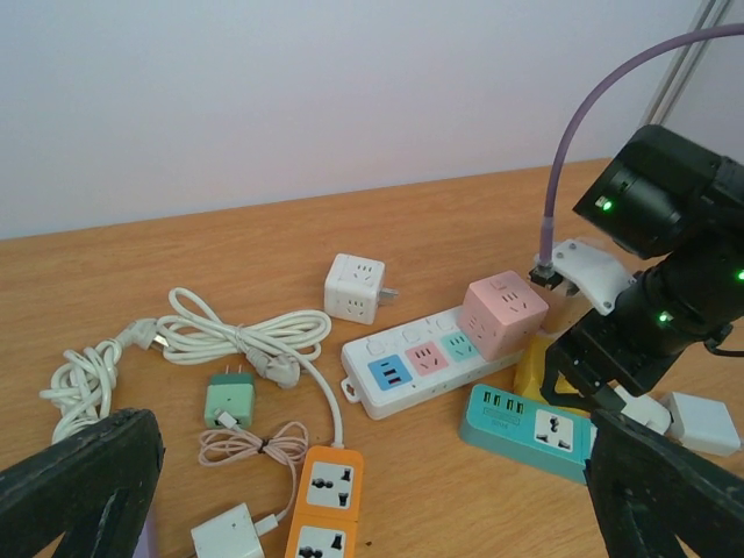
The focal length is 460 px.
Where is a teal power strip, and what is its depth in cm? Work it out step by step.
Location: (549, 438)
Edge pixels: (520, 460), (539, 404)
Size in the image = √((539 − 520)² + (460 − 404)²) = 59 px
Actual size ≈ 5.4 cm
Depth = focal length × actual size / size in the image = 460 × 5.4 / 59 = 42.1 cm
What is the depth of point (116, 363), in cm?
42.7
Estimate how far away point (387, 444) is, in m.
0.42
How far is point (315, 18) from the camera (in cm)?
53.1
